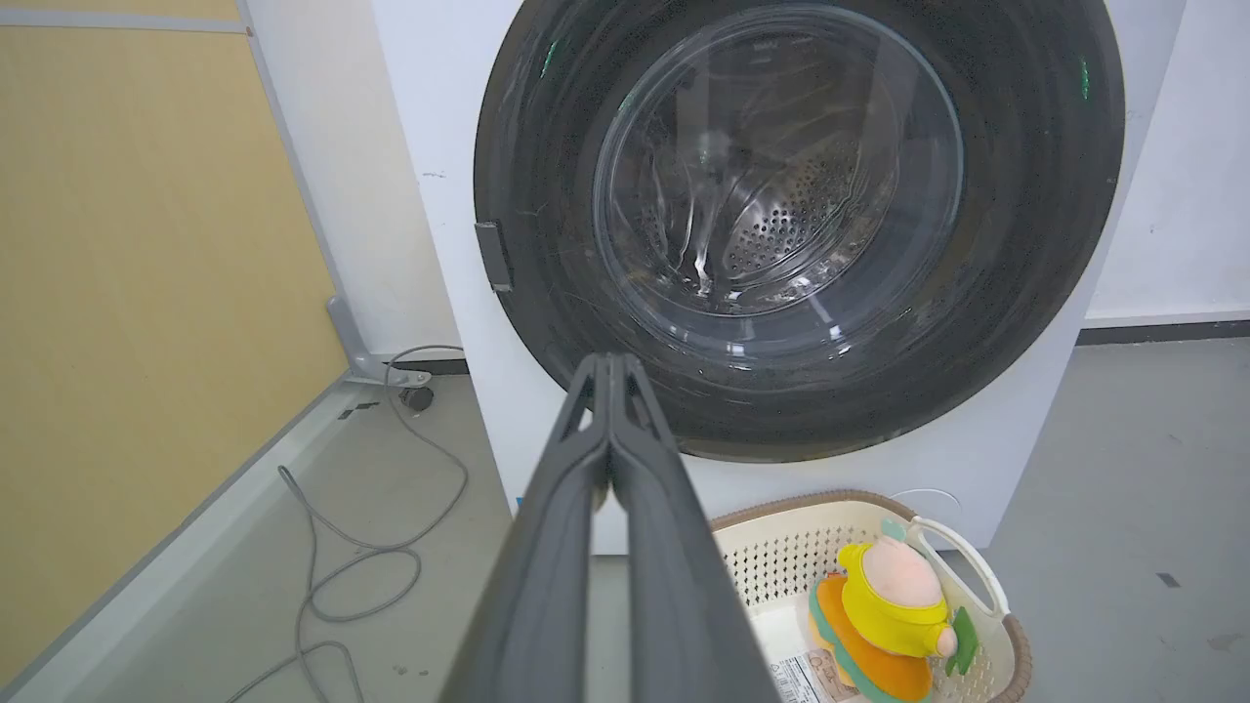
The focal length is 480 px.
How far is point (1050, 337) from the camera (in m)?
0.441
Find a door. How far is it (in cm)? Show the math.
Position in the image: (1035, 235)
Edge pixels: (477, 231), (1102, 231)
Apparent span = 1102 - 477 = 625 px
True span ≈ 48.6 cm
Distance from the camera = focal length · true span / apparent span = 480 · 48.6 / 625 = 37.3 cm
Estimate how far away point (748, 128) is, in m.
0.413
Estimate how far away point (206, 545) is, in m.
0.764
